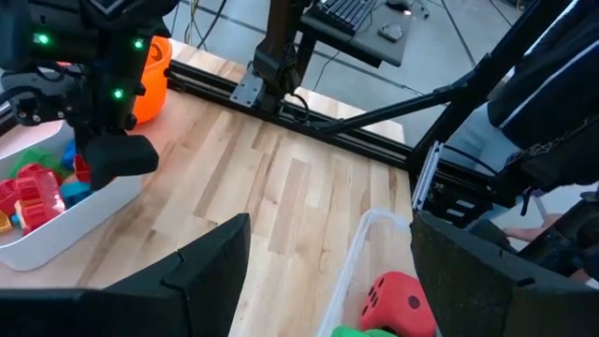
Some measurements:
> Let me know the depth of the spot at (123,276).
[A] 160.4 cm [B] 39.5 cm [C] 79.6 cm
[B] 39.5 cm
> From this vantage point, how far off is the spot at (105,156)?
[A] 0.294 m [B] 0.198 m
[A] 0.294 m
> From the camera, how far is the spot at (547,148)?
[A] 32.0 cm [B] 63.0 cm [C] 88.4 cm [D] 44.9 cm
[B] 63.0 cm
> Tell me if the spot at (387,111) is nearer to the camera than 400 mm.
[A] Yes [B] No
[B] No
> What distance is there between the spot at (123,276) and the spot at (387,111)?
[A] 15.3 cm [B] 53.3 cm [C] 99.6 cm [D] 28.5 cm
[B] 53.3 cm
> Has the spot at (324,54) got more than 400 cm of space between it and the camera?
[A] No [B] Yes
[A] No
